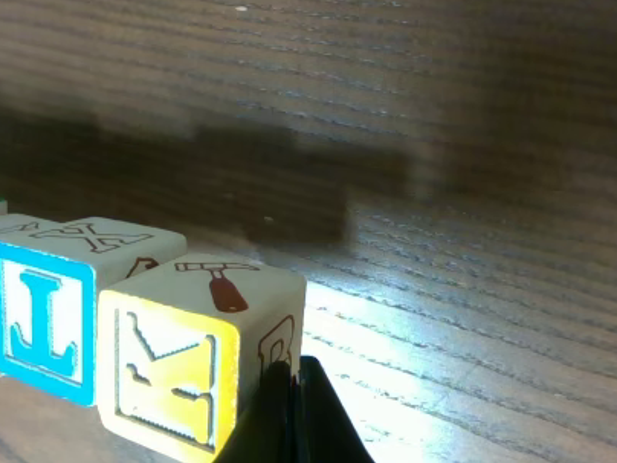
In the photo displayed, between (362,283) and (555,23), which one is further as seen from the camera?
(362,283)

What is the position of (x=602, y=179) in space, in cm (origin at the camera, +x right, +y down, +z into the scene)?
(6.8, -1.2, 11.9)

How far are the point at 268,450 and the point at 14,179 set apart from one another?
0.141 metres

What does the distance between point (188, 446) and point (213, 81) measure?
0.309ft

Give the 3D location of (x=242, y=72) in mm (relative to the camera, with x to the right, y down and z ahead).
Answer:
(-18, -43, 134)

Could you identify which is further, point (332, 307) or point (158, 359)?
point (332, 307)

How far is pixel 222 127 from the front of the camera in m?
0.138

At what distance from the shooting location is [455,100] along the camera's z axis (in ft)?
0.402

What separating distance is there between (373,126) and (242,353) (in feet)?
0.236

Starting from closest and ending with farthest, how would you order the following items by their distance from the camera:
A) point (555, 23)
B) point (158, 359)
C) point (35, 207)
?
point (158, 359)
point (555, 23)
point (35, 207)

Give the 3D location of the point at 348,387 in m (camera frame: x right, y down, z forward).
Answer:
(0.012, 0.045, 0.146)

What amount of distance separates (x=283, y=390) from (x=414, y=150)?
0.072m

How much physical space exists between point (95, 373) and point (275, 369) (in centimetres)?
3.4

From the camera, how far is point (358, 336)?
0.464ft

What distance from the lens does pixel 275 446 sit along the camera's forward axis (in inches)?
2.61

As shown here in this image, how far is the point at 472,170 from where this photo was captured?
0.410 feet

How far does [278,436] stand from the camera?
0.227 ft

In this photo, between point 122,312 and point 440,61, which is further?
point 440,61

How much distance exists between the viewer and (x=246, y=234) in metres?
0.143

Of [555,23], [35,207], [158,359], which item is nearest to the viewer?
[158,359]

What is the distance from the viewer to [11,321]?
0.097 meters

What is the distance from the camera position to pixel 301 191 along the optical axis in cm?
13.7
